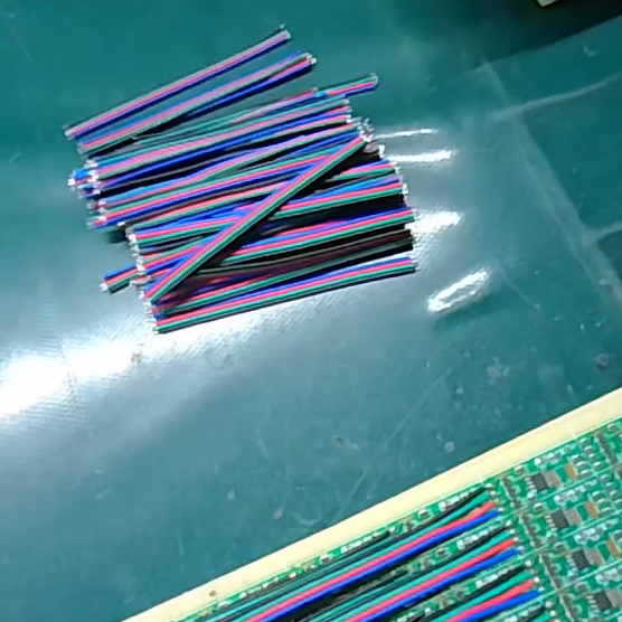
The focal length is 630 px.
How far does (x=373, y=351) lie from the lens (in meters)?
0.22

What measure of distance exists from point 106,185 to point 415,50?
0.437 ft

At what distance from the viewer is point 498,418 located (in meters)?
0.21

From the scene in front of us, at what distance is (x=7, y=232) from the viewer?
0.24m

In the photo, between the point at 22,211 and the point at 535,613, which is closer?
the point at 535,613

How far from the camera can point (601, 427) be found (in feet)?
0.65

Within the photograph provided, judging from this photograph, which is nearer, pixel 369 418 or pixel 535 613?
pixel 535 613

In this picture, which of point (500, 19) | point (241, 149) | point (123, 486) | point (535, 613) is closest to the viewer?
point (535, 613)

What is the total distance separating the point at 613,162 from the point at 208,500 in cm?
19.2

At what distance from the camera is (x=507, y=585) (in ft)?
0.60

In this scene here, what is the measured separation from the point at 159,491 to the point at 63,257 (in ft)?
0.31

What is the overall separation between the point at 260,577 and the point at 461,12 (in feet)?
0.75

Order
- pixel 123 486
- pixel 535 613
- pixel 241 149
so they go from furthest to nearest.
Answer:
pixel 241 149
pixel 123 486
pixel 535 613

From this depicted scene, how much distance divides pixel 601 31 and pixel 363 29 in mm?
97

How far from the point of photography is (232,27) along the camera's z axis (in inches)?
10.48

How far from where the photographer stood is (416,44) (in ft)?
0.84

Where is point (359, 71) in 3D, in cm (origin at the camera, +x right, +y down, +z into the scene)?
(1.9, -9.6, 25.4)

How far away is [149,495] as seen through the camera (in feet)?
0.69

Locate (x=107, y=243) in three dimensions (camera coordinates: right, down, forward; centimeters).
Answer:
(-7.8, -2.6, 24.2)

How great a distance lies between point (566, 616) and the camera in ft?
0.59

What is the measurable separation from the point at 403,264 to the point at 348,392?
0.166ft

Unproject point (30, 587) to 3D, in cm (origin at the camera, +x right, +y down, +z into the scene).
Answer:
(-9.0, 8.9, 20.4)

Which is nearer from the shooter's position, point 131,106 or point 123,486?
point 123,486
